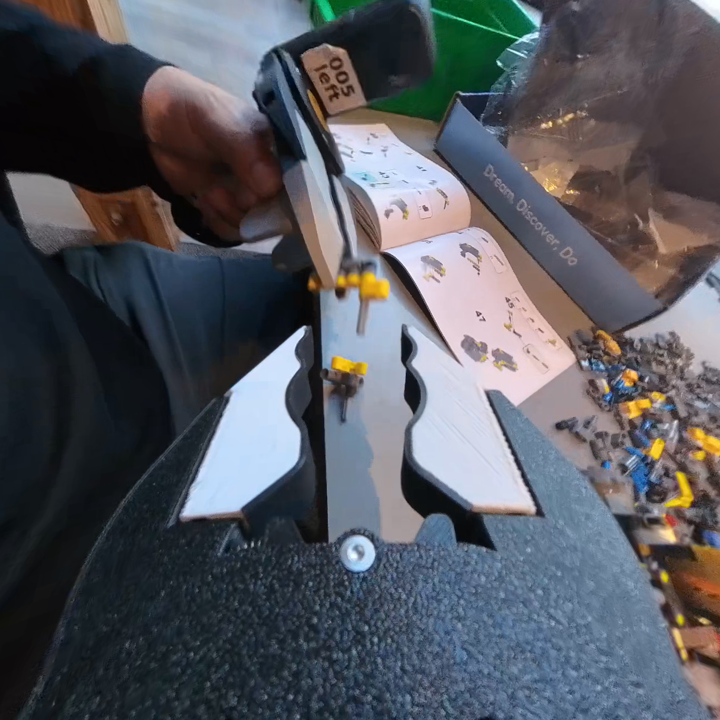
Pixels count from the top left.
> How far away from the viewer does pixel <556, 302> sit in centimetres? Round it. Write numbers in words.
thirty-three centimetres
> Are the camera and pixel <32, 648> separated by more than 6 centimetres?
yes
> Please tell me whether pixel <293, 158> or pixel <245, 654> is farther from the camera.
pixel <293, 158>
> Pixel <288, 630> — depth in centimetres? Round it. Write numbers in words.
four centimetres
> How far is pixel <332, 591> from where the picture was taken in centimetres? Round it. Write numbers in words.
five centimetres
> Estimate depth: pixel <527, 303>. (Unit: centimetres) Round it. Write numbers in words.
thirty-one centimetres
